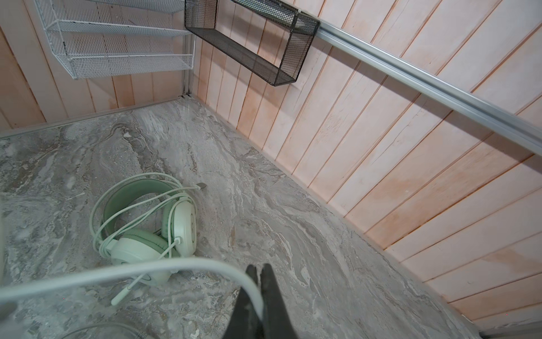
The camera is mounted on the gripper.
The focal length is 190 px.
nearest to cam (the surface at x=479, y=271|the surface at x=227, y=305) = surface at x=227, y=305
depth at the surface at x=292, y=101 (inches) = 23.0
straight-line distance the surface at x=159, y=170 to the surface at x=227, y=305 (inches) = 13.4
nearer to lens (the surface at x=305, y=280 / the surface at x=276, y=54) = surface at x=305, y=280
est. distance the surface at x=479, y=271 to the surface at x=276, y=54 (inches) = 28.6
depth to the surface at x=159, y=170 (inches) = 19.7
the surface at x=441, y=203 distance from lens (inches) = 17.7
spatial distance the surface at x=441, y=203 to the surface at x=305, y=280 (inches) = 14.5
